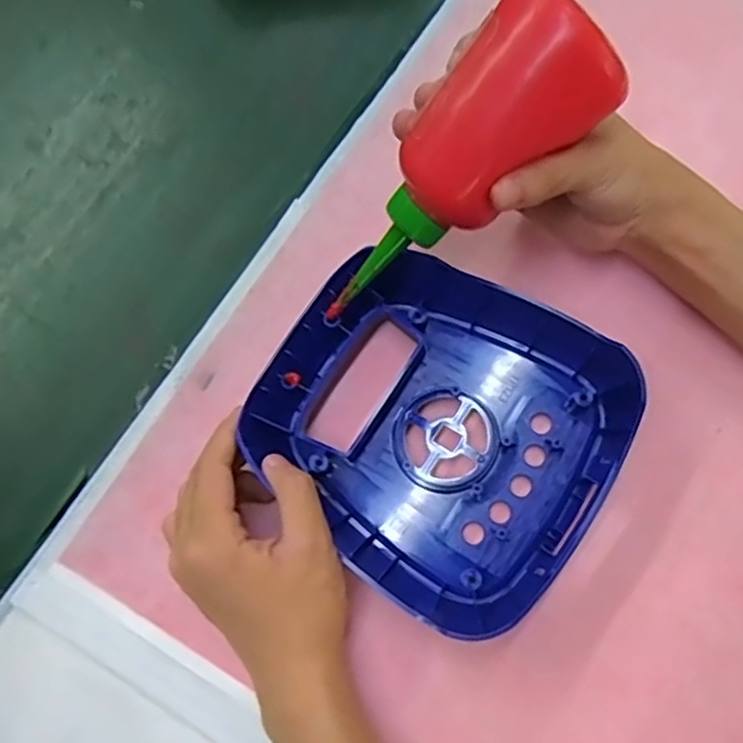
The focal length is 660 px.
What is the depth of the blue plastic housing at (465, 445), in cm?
35.1
